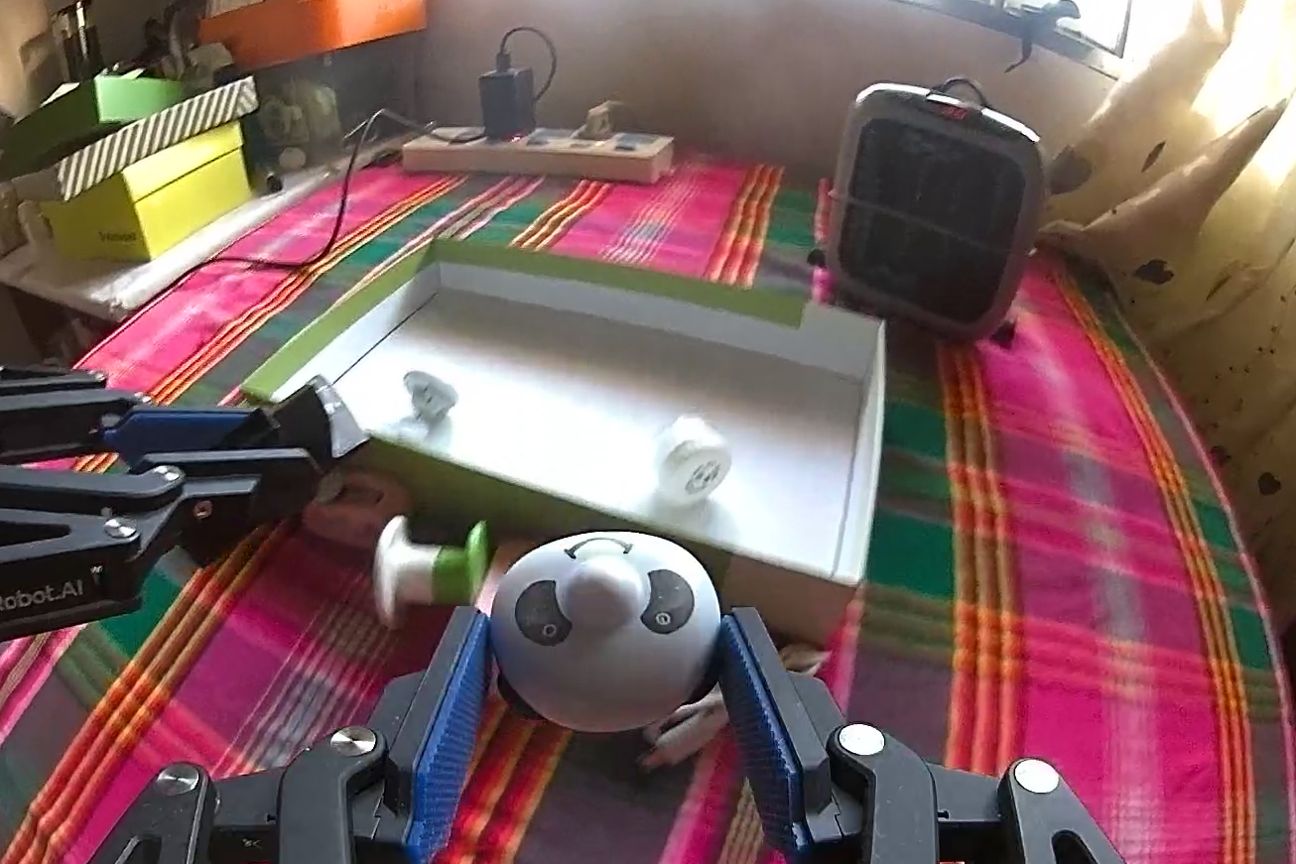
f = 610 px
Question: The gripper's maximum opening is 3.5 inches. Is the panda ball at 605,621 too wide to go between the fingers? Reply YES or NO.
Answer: NO

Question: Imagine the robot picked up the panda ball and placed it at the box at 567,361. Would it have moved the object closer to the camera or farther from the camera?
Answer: farther

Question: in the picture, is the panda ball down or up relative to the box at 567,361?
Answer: down

